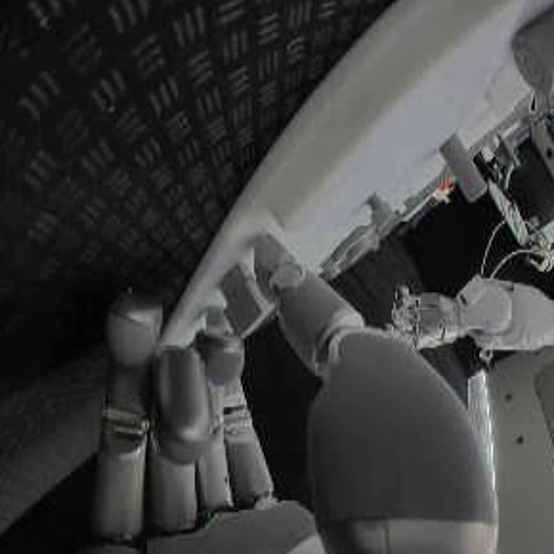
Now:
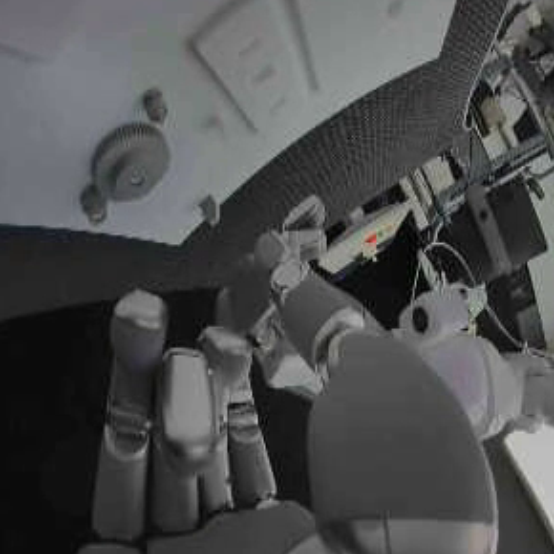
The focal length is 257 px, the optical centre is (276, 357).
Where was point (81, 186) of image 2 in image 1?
[324, 261]
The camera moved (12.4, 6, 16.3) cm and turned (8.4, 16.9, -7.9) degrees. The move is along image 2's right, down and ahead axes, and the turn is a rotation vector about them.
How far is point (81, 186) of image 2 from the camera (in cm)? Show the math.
Same point in image 1: (324, 261)
Lens distortion: too large to triangulate
Estimated depth ≈ 14.4 cm
